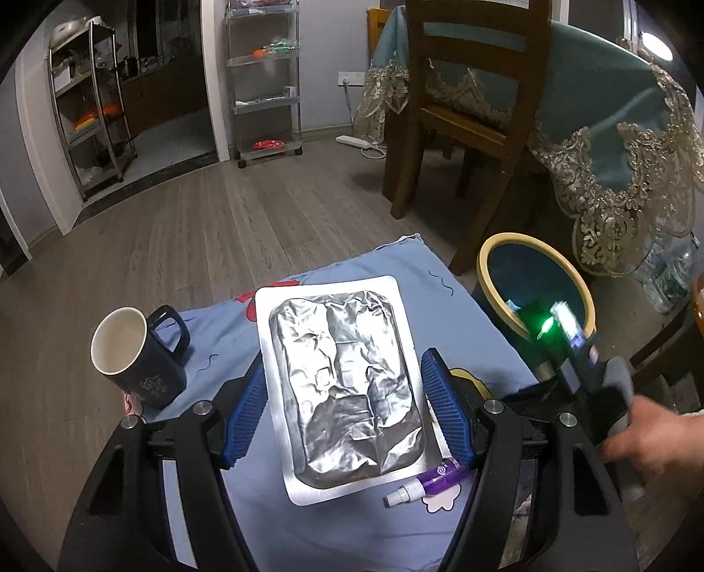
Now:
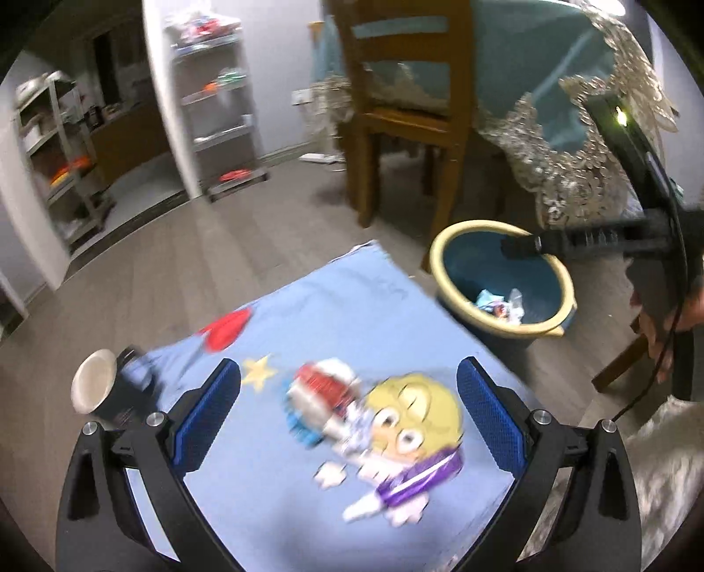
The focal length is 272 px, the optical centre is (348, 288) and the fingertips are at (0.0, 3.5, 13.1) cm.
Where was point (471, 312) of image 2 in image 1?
[512, 320]
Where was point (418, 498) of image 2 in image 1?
[451, 487]
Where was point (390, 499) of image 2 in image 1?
[429, 486]
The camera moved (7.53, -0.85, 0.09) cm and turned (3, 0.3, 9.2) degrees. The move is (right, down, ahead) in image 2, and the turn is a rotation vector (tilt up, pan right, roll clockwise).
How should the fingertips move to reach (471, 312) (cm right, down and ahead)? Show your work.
Same point in image 1: (512, 320)
Lens distortion: too large to triangulate
Depth ≈ 33.3 cm
Right of the camera ≈ 16.2 cm
Down from the camera ≈ 3.3 cm
Offset = (right, down, depth) − fingertips = (16.2, 3.3, 33.3) − (0.0, 3.5, 13.1) = (16.2, -0.2, 20.2) cm
Would closing now pinch that exact spot? no
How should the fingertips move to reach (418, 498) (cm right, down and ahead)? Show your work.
Same point in image 1: (451, 487)
Lens distortion: too large to triangulate
Depth ≈ 21.0 cm
Right of the camera ≈ 7.1 cm
Down from the camera ≈ 21.6 cm
Offset = (right, down, depth) − fingertips = (7.1, 21.6, 21.0) − (0.0, 3.5, 13.1) = (7.1, 18.1, 7.9) cm
Would closing now pinch that exact spot? no
